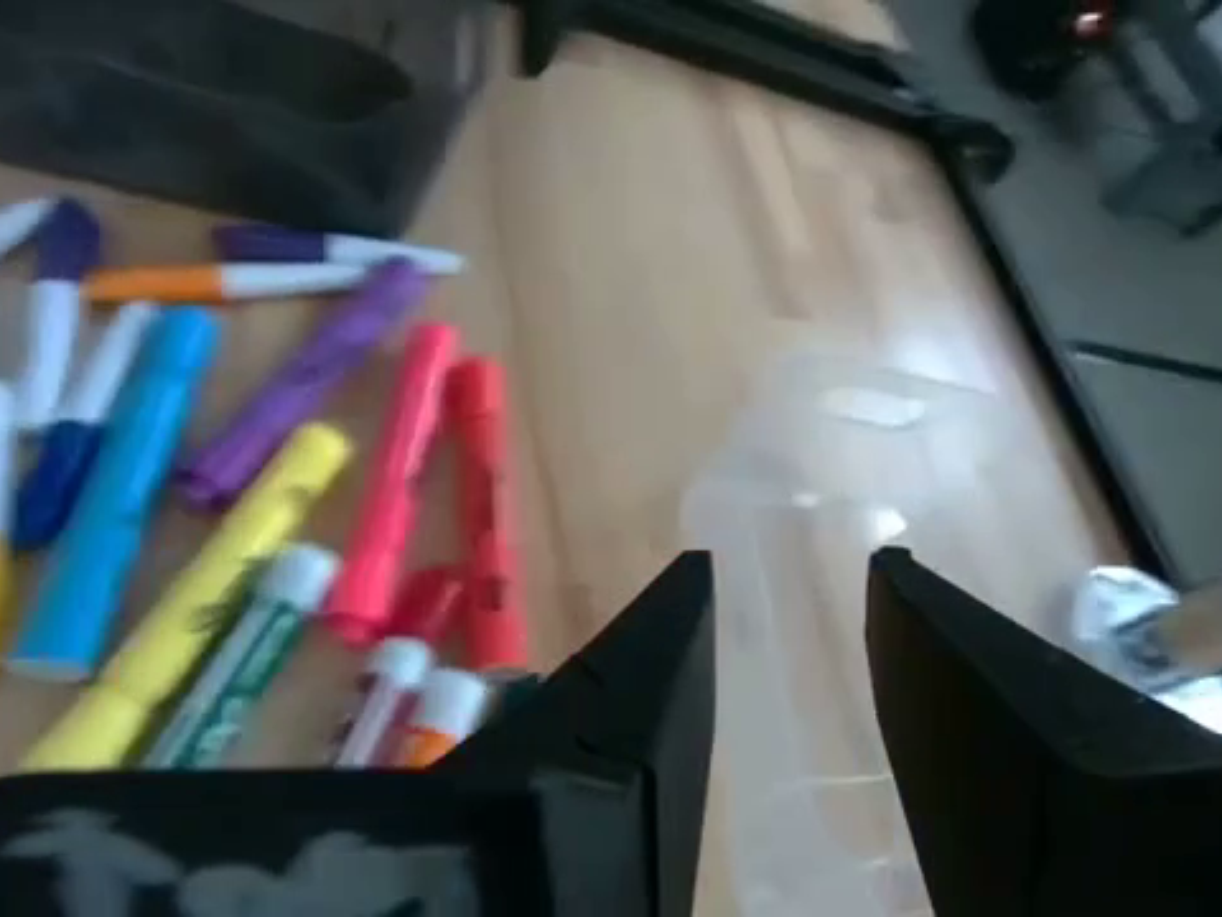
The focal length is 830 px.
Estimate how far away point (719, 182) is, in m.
0.47
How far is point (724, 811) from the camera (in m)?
0.28
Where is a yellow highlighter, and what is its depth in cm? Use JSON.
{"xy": [87, 742], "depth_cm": 19.5}
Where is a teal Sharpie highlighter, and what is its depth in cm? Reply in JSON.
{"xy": [59, 640], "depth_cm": 20.3}
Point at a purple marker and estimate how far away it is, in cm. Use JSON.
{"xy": [217, 472], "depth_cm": 24.2}
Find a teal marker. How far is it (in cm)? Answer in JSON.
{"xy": [202, 729], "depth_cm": 20.6}
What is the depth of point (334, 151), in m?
0.29
